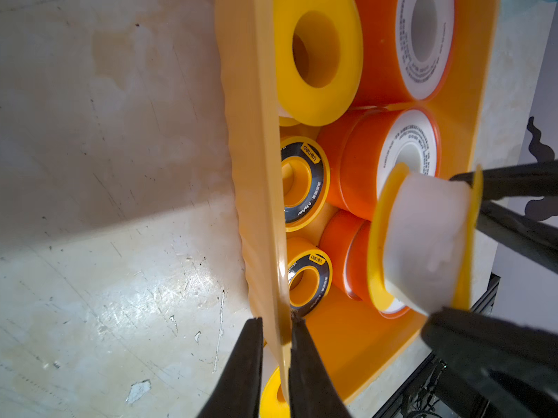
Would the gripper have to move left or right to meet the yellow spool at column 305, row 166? right
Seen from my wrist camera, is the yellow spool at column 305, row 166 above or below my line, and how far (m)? up 0.043
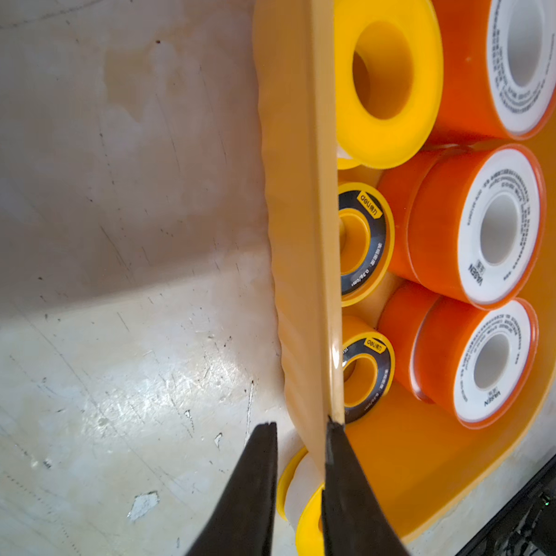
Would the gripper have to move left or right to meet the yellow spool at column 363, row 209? right
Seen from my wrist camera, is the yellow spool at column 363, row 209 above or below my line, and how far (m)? up 0.047
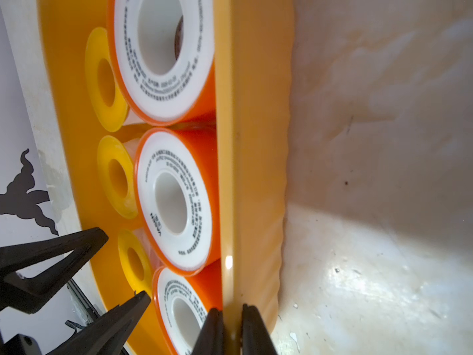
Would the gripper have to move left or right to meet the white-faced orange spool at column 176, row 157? left
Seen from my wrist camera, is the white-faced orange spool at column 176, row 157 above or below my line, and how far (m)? up 0.055
